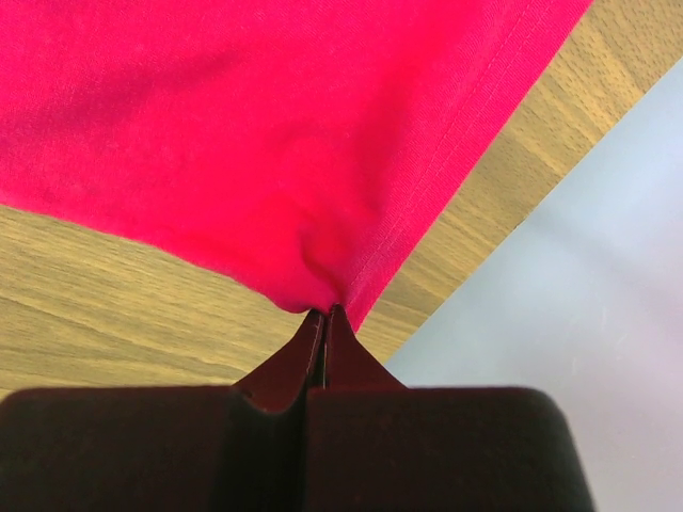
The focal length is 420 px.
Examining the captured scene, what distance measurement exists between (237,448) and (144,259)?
5.18 inches

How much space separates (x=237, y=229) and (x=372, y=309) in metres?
0.075

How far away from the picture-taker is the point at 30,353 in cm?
16.3

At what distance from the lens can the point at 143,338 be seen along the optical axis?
0.173m

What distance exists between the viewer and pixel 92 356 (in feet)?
0.564

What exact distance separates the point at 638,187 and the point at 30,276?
24.8 cm

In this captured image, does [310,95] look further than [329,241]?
No

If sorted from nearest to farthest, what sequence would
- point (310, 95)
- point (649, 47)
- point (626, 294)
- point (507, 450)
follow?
point (507, 450), point (310, 95), point (649, 47), point (626, 294)

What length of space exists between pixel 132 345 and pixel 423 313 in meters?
0.131

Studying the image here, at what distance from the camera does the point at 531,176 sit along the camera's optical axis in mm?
173

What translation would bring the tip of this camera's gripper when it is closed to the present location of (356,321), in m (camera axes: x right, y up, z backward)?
(0.012, -0.008, -0.034)

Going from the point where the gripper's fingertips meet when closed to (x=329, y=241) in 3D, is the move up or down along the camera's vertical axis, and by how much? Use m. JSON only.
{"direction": "up", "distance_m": 0.026}

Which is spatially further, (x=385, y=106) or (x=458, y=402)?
(x=385, y=106)

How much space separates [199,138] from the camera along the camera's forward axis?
0.430 ft

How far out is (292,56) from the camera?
4.83 inches

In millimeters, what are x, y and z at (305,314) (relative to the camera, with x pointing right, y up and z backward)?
(-17, -25, -186)

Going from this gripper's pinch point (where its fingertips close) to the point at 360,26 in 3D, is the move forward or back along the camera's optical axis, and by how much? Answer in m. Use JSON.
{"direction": "back", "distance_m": 0.028}

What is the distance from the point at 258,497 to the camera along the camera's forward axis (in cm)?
4.6

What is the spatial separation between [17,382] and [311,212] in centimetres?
14.0

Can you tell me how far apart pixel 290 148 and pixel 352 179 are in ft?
0.083

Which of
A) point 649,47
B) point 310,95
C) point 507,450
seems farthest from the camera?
point 649,47

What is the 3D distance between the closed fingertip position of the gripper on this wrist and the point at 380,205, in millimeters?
45

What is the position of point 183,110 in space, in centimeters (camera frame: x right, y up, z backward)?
(-4.9, 4.5, -12.6)

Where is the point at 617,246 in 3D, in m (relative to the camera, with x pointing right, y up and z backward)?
(0.124, 0.005, -0.189)

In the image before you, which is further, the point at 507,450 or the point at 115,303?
the point at 115,303

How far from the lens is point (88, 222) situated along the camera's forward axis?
138 mm

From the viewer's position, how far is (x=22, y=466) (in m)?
0.030
